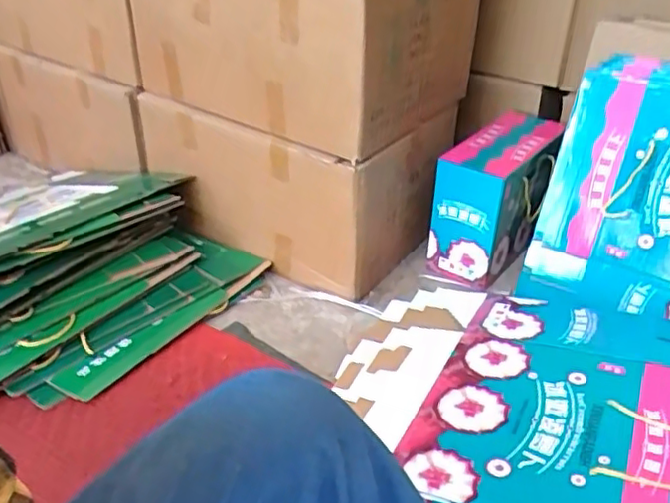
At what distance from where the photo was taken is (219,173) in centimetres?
136.0

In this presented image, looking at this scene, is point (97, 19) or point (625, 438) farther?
point (97, 19)

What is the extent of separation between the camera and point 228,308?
126.0cm

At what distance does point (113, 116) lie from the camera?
1529 millimetres

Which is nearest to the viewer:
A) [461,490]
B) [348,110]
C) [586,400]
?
[461,490]

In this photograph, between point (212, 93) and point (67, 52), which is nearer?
point (212, 93)

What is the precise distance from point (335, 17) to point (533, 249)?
0.66 metres

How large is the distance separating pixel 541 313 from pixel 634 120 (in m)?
0.44

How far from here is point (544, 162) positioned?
1354 mm

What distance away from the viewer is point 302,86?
1122 millimetres

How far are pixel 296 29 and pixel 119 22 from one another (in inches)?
20.88

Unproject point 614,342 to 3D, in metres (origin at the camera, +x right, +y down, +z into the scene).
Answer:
(0.426, 0.138, 0.956)

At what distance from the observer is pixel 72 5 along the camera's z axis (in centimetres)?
146.4

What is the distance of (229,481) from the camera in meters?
0.38

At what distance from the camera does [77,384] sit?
41.88 inches

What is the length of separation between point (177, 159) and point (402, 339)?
2.287ft

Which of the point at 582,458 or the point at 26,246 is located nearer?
the point at 582,458

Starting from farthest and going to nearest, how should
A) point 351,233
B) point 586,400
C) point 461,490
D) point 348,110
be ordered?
point 351,233
point 348,110
point 586,400
point 461,490

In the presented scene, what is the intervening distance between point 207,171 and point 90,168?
467 mm

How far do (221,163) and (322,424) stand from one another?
3.330 ft

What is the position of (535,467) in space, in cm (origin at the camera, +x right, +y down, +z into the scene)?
(24.7, 26.6, 77.4)

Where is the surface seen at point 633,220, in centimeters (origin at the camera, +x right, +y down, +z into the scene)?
(56.6, -5.9, 119.0)

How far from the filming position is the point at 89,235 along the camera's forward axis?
1.19 m
